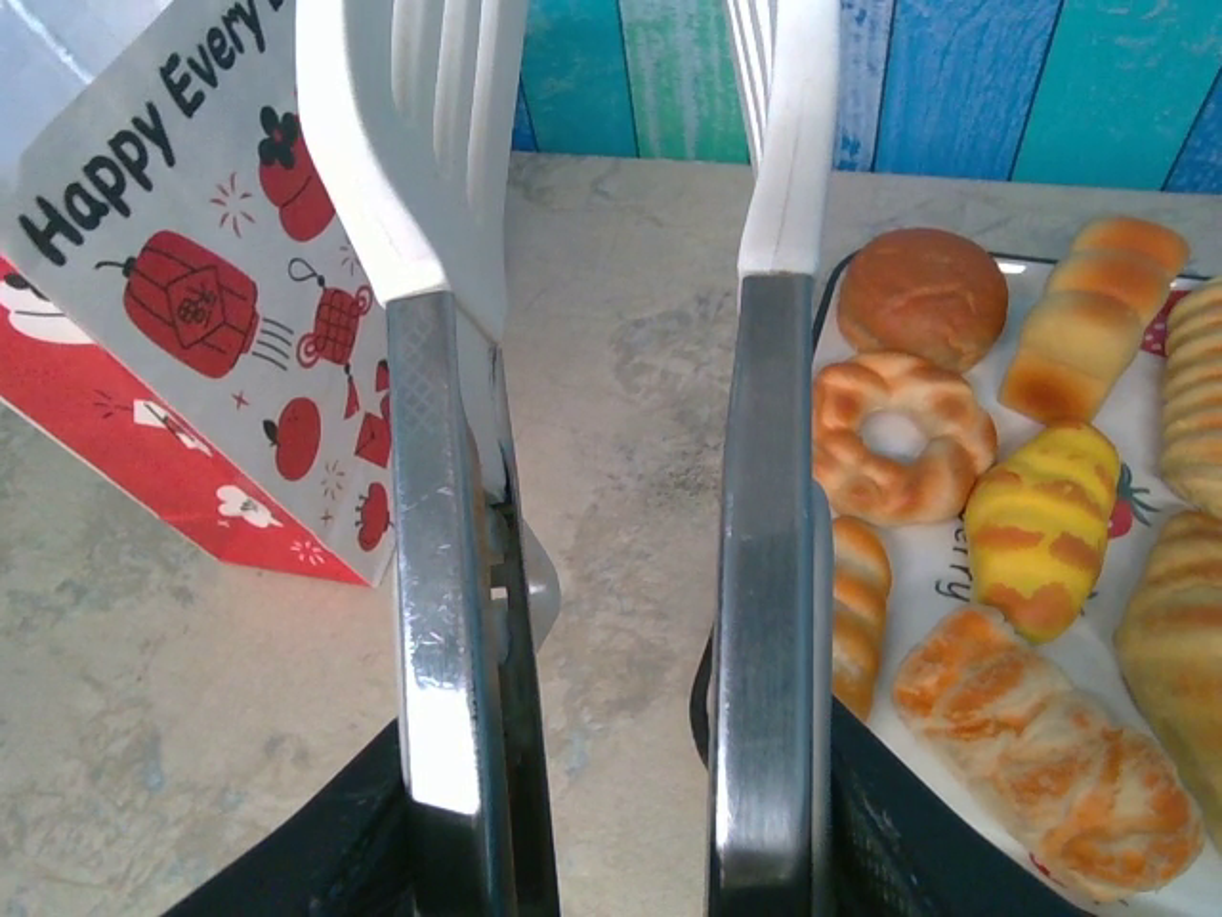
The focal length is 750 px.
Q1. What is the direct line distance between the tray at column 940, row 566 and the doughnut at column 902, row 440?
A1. Approx. 7.4 cm

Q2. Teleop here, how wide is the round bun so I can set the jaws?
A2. Approx. 9.0 cm

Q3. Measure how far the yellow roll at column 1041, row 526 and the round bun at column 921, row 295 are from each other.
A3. Approx. 14.5 cm

